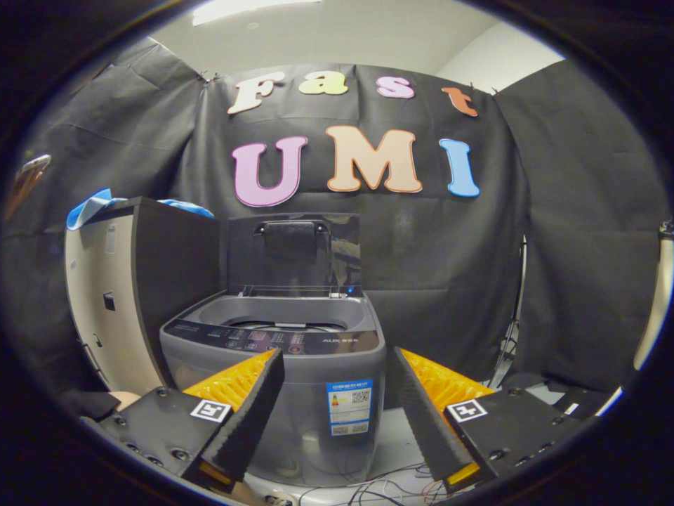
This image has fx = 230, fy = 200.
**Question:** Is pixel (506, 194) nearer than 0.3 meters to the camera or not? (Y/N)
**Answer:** N

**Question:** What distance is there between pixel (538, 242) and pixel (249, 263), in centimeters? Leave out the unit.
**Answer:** 113.4

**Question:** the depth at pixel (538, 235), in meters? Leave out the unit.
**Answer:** 0.730

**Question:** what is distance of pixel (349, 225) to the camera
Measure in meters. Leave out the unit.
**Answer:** 0.539

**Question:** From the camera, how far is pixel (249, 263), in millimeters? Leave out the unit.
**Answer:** 547

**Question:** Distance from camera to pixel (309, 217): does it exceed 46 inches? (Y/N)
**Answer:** N

